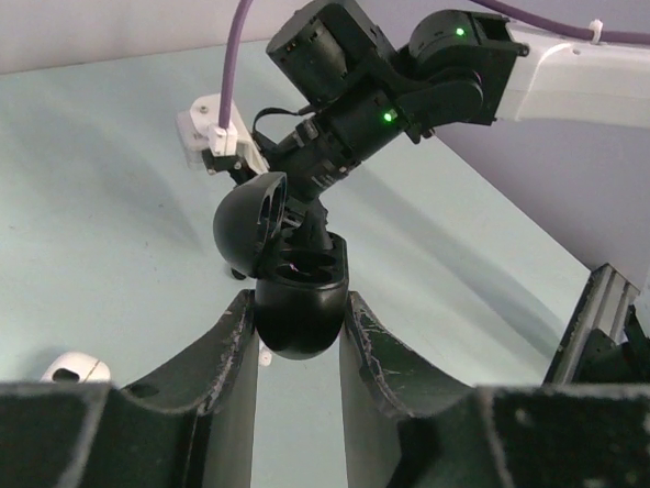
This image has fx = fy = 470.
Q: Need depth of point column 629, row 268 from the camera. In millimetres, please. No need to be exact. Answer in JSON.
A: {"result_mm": 871}
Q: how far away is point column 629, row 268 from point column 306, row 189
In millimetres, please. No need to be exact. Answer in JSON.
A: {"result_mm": 745}
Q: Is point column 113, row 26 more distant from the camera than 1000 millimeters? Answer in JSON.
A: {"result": false}
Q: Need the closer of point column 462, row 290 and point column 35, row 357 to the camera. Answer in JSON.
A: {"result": "point column 35, row 357"}
